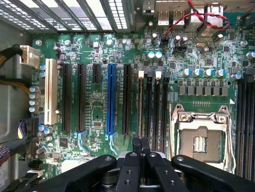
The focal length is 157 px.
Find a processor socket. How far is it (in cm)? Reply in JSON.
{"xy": [199, 140], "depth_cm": 19.8}
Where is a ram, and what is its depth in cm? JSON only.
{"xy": [140, 107], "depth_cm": 20.3}
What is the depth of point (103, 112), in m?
0.21
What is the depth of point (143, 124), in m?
0.20
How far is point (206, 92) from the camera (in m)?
0.19
